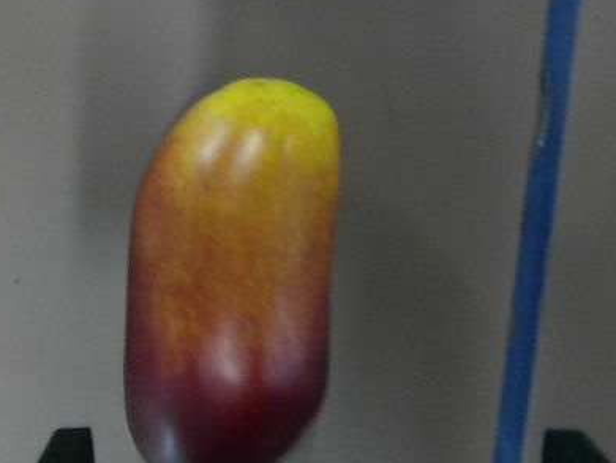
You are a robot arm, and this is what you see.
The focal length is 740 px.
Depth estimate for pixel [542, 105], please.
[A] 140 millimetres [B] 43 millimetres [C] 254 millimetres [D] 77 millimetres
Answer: C
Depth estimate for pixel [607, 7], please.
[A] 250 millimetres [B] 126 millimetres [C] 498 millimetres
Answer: A
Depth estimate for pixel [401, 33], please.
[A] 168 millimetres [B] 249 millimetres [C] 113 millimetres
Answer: B
